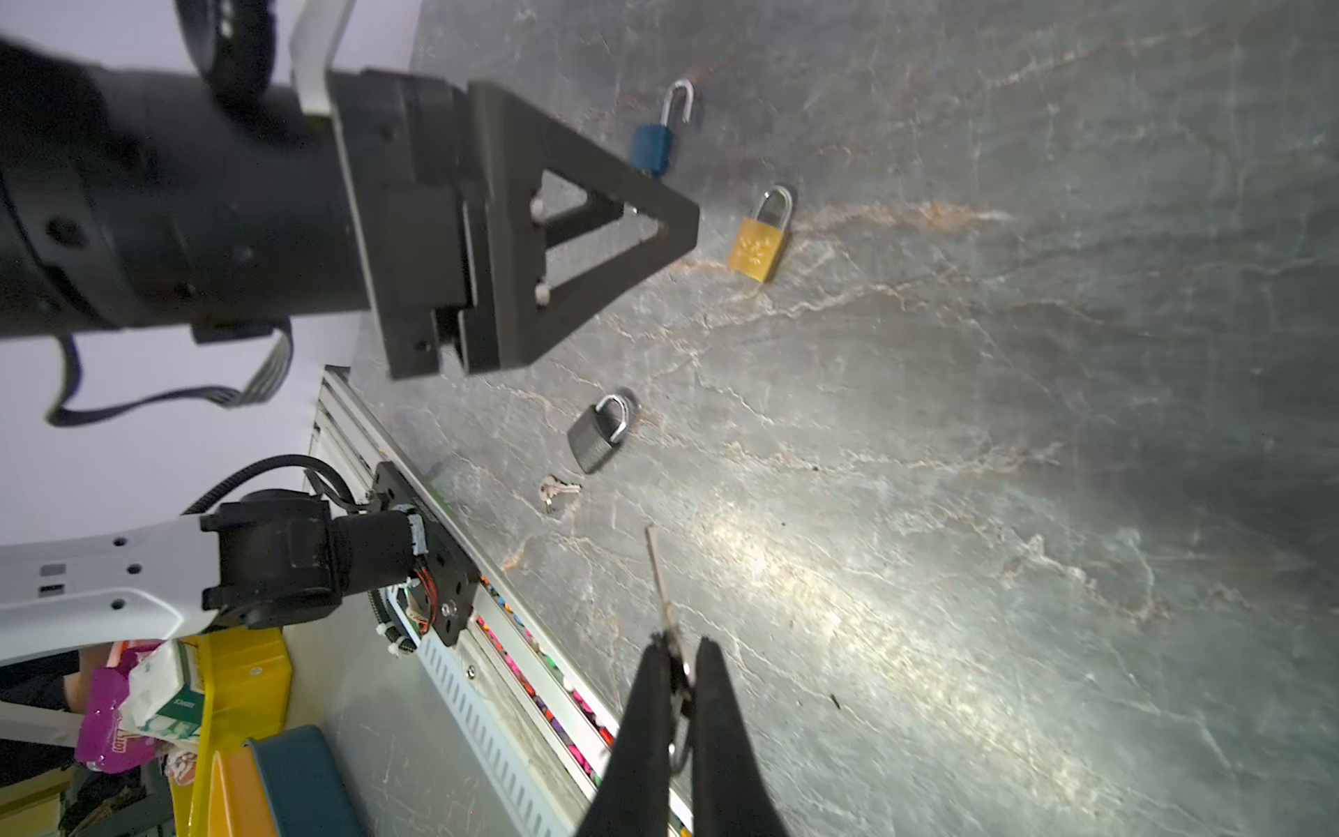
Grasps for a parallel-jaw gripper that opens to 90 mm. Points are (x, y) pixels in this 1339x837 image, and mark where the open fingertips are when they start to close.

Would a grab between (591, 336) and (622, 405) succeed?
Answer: No

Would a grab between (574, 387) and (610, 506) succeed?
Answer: Yes

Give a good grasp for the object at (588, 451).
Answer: [[589, 395], [623, 466]]

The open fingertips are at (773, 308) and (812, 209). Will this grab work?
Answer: No

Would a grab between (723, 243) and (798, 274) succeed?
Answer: Yes

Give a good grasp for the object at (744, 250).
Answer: [[727, 236], [800, 266]]

